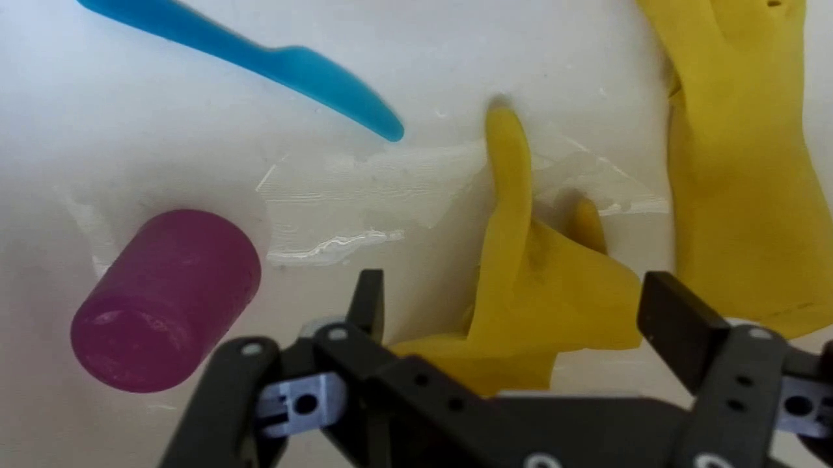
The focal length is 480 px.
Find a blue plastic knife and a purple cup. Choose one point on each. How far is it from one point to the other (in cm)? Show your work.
Blue plastic knife: at (273, 62), depth ≈ 24.8 cm
Purple cup: at (168, 293), depth ≈ 22.0 cm
Difference across the image ≈ 12.4 cm
Depth difference = 24.8 - 22.0 = 2.8 cm
Straight-line distance = √(difference across the image² + depth difference²) = √(12.4² + 2.8²) = 12.7 cm
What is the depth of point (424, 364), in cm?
9.7
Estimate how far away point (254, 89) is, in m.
0.255
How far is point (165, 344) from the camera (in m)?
0.217
